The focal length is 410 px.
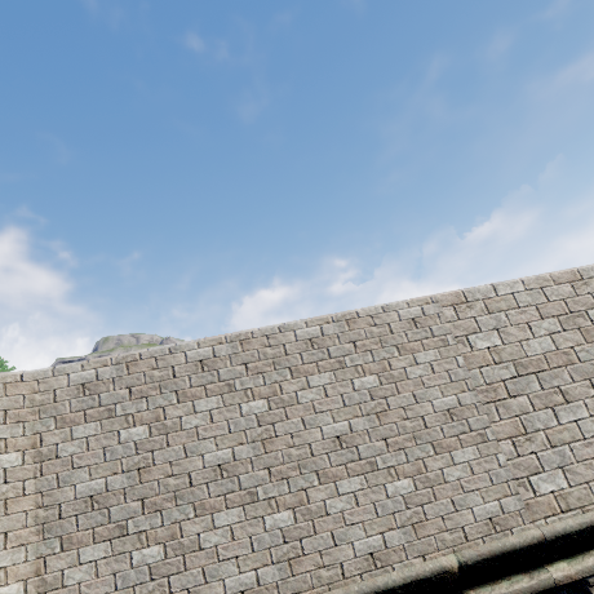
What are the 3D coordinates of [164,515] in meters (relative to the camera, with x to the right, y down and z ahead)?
(-1.14, 1.89, 3.33)

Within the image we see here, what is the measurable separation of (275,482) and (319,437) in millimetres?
581

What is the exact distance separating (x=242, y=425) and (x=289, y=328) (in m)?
1.11

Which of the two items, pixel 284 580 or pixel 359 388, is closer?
pixel 284 580

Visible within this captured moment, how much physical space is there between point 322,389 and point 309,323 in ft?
2.37

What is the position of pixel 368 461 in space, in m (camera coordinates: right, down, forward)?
(0.67, 1.56, 3.74)

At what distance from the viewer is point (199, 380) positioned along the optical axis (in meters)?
3.93

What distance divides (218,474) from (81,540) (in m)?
1.22

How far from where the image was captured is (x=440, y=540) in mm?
3486

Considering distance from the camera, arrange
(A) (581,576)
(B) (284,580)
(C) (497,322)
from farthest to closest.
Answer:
(C) (497,322)
(A) (581,576)
(B) (284,580)

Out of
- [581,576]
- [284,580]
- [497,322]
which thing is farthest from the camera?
[497,322]

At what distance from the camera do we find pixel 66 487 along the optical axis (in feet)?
11.0

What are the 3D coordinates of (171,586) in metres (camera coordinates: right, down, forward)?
(-1.02, 2.37, 3.08)

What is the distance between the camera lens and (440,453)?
385 cm

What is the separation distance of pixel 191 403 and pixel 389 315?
2.26m

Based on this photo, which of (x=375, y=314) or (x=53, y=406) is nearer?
(x=53, y=406)

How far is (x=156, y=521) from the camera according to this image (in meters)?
3.30

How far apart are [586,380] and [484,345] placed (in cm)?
112

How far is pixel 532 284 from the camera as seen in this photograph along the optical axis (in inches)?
193

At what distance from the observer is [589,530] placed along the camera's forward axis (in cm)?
365

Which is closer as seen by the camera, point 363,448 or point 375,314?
point 363,448

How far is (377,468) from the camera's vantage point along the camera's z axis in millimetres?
3723

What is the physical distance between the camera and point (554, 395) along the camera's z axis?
4278mm
